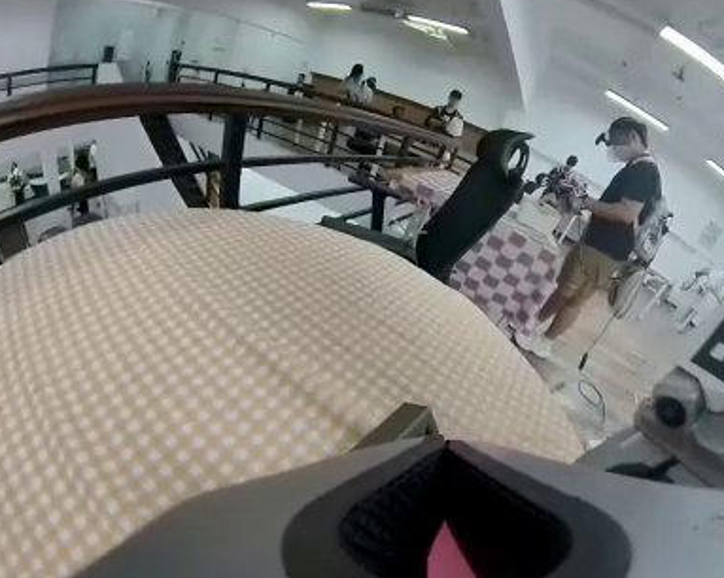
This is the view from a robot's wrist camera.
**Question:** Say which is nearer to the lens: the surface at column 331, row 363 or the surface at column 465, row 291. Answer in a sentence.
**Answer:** Between the surface at column 331, row 363 and the surface at column 465, row 291, the one more in the foreground is the surface at column 331, row 363.

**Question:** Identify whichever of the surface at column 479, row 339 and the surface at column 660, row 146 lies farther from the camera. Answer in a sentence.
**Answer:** Between the surface at column 479, row 339 and the surface at column 660, row 146, the one lying at greater depth is the surface at column 660, row 146.

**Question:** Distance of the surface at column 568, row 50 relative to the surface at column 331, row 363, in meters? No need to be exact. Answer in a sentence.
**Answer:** The surface at column 568, row 50 lies at a distance from the surface at column 331, row 363 of about 7.06 meters.

